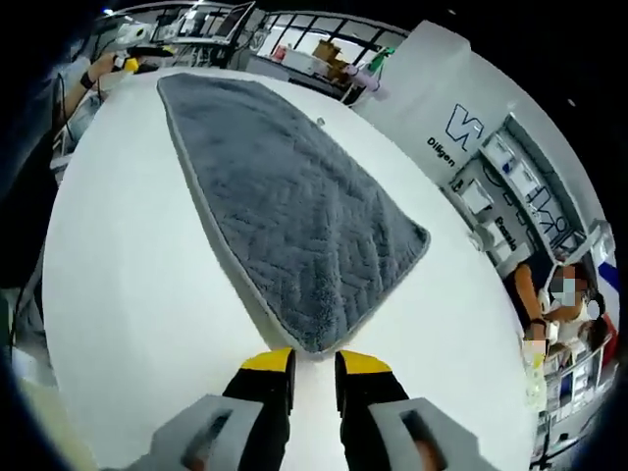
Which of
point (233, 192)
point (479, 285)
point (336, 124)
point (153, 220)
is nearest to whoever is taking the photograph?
point (153, 220)

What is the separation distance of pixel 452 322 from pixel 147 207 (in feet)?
1.276

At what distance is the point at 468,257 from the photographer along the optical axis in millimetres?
466

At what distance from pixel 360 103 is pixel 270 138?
3.055 metres

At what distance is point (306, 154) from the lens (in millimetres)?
291

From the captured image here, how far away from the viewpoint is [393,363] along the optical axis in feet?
0.517

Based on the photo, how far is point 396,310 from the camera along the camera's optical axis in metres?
0.199

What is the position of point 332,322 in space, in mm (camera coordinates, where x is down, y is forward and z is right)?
(51, 144, 11)

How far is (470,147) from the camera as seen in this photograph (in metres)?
1.905

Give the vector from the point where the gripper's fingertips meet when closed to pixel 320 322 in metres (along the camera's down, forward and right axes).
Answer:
(-0.005, 0.015, -0.009)

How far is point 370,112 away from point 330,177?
3011mm

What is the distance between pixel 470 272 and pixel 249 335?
517 mm

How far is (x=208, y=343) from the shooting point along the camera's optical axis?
103 millimetres

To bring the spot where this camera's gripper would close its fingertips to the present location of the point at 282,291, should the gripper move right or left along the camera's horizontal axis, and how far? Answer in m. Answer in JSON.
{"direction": "left", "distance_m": 0.036}

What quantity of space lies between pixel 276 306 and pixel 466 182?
2.923 meters

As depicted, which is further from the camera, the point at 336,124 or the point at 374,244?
the point at 336,124

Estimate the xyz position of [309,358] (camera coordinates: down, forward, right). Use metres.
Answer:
(0.073, 0.128, -0.005)

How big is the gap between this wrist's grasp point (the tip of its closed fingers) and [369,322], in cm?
5.7

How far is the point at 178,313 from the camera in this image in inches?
4.04

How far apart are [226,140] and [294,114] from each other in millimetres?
237

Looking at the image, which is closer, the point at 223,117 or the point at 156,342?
the point at 156,342

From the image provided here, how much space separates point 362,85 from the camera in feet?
6.519

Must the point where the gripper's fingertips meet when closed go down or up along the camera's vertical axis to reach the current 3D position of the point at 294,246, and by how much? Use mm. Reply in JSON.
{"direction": "up", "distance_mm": 60}

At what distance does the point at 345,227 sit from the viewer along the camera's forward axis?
0.224 meters

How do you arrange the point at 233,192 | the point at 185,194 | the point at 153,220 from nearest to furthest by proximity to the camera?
the point at 153,220, the point at 185,194, the point at 233,192

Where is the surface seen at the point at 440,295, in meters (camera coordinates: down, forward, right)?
(0.065, 0.264, 0.184)

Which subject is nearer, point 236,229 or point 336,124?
point 236,229
